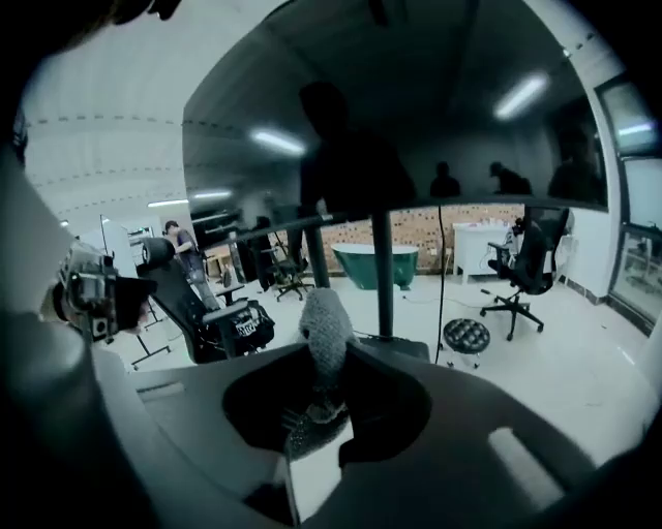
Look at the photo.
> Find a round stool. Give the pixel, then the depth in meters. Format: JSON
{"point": [465, 336], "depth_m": 0.80}
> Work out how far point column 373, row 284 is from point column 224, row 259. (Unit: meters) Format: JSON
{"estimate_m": 4.23}
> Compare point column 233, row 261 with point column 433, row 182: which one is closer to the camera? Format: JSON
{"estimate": "point column 433, row 182"}
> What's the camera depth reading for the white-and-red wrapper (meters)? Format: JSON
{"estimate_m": null}
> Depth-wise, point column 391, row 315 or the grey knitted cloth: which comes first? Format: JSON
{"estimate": "grey knitted cloth"}
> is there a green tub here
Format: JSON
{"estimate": true}
